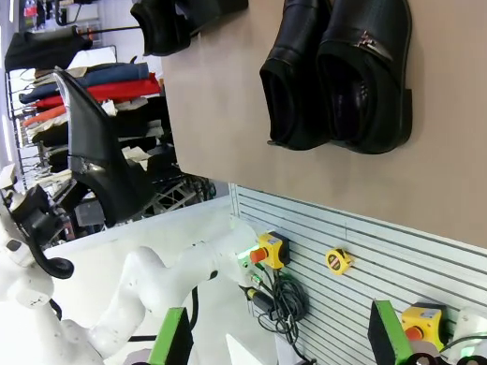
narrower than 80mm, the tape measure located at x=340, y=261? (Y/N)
Y
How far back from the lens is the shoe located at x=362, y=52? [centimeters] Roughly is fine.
Somewhere near 32cm.
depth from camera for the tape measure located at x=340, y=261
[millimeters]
Estimated at 746mm.
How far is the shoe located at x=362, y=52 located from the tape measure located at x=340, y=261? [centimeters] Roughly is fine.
Approximately 51cm.
